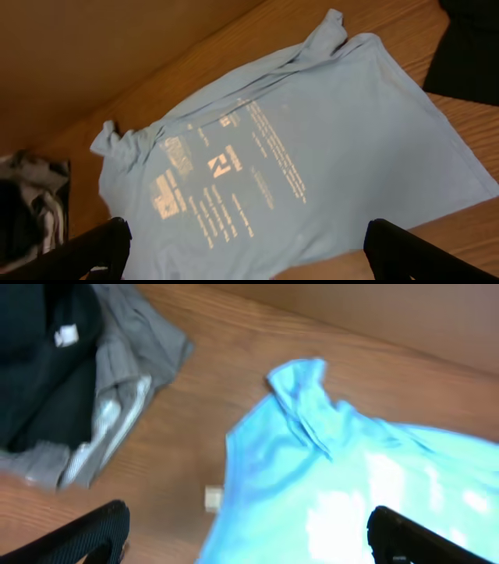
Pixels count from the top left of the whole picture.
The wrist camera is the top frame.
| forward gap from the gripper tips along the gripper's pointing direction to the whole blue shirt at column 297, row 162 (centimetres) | 34 |
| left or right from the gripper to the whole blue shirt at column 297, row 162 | right |
